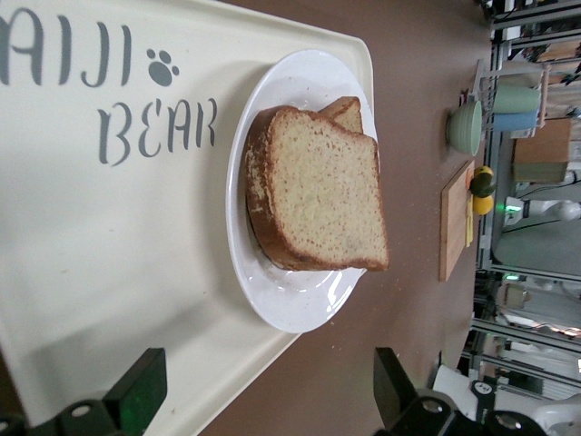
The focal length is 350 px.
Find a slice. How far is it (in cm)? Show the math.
Position in the image: (313, 194)
Opposite edges: (310, 112), (319, 269)
Span in the image = sqrt((319 - 310)**2 + (269 - 112)**2) = 157 px
Real span ~ 10.5 cm
Depth = focal length * real span / span in the image = 350 * 10.5 / 157 = 23.4 cm
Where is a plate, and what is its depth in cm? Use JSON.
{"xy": [295, 302], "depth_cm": 29.4}
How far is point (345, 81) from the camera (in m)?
0.30
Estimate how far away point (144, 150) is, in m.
0.19
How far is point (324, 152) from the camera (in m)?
0.24
